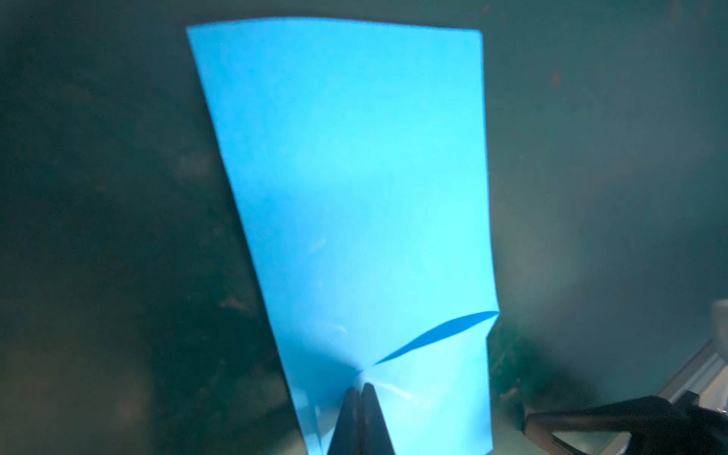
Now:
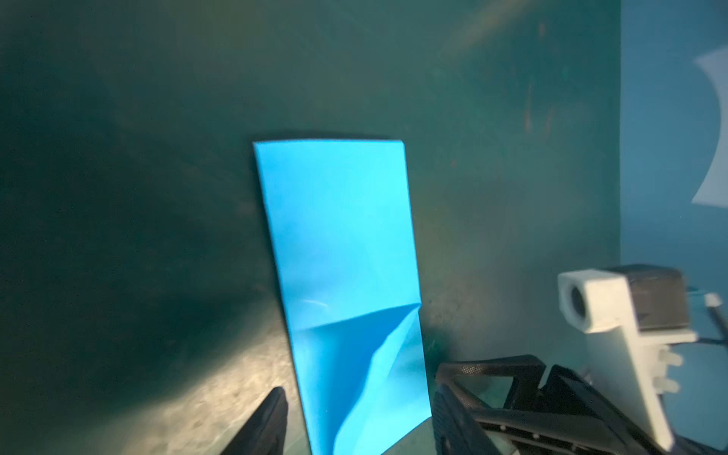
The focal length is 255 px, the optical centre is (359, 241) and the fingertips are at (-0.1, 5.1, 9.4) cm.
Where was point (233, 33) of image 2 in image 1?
out of view
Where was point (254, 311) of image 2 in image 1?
[226, 340]
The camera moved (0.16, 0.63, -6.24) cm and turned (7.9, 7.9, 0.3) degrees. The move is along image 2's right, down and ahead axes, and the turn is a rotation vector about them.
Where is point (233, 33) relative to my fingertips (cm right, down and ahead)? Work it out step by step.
Same point in image 1: out of view, so can't triangulate
Depth ≈ 12.1 cm
Right of the camera ≈ -6.0 cm
Down from the camera ≈ -9.3 cm
From the fingertips = (right, down, depth) - fingertips = (-6.0, -9.3, 12.1) - (-0.1, 5.1, 9.4) = (-5.9, -14.4, 2.7) cm
Between the fingers? no
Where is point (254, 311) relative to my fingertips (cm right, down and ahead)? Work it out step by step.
Same point in image 1: (226, 340)
Lens distortion: small
With the camera's turn undone = (226, 340) rotated by (-7.9, -7.9, -0.3) degrees = (166, 396)
Shift in x = 166 - 254 = -88 px
Pixels from centre = 166 - 359 = -193 px
Depth = (focal length × move right - pixels from centre × move ahead) / shift = (255 × 0.16 - (-193) × (-6.24)) / (-88) = (40.8 - 1204.32) / (-88) = -1163.52 / (-88) = 13.2 cm
Right of the camera ≈ -5.5 cm
Down from the camera ≈ 3.4 cm
From the fingertips = (right, down, depth) - fingertips = (-5.5, 3.4, 13.2) - (-0.1, 5.1, 9.4) = (-5.4, -1.7, 3.8) cm
Between the fingers? no
